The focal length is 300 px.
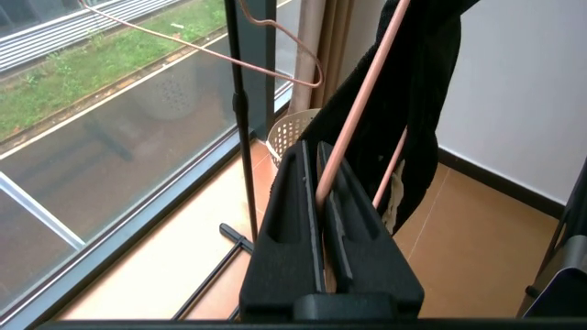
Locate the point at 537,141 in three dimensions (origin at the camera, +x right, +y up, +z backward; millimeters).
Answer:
(1048, 97, -1263)

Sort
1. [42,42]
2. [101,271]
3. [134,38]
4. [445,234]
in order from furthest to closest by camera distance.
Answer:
[445,234] > [101,271] > [134,38] > [42,42]

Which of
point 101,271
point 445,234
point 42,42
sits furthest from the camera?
point 445,234

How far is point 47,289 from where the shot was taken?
104.4 cm

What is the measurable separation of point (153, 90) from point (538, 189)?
1.73 m

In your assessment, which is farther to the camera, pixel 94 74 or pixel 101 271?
pixel 101 271

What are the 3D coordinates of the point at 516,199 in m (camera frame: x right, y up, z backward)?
(1.128, -0.177, -1.487)

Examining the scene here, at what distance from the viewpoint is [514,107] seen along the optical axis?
1.24 m

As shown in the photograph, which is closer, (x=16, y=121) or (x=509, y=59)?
(x=16, y=121)

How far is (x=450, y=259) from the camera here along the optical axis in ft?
4.18

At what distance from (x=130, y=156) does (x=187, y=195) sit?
32.8 centimetres

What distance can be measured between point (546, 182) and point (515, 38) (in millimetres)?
691

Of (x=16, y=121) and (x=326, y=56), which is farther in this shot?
(x=326, y=56)

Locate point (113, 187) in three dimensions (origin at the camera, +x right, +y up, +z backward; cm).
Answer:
(-68.9, -8.9, -113.5)

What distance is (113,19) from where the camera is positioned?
32.65 inches

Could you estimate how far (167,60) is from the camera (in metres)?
1.07

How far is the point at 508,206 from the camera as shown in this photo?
1466 mm

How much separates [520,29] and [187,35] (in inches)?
47.68

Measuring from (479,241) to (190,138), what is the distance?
1396 millimetres

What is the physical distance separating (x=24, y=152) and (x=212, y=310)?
2.533ft

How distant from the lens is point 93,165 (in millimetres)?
1017

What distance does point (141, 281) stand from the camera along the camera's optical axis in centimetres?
112.2

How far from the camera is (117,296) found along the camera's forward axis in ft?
3.55
